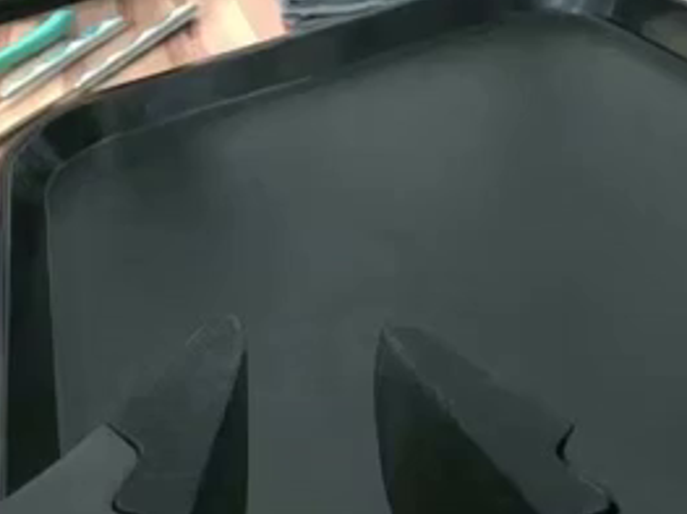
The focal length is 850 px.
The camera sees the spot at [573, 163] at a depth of 0.400 m.
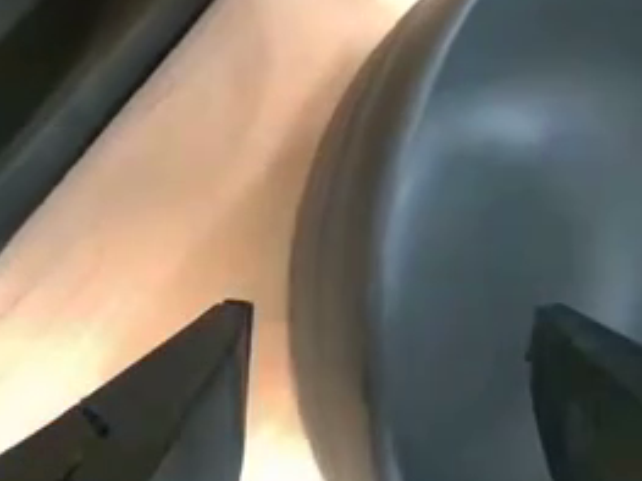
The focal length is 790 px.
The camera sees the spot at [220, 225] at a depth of 0.177 m.
